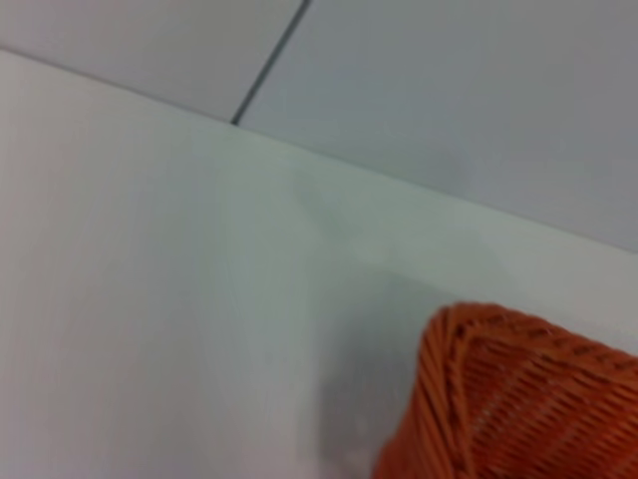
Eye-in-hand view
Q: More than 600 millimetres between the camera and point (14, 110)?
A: no
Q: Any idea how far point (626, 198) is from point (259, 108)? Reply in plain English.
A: The real-world distance between point (626, 198) and point (259, 108) is approximately 27.3 centimetres.
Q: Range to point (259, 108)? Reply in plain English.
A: The camera is separated from point (259, 108) by 38.7 centimetres.
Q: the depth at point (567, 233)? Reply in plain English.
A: Measured from the camera, point (567, 233) is 48.9 centimetres away.
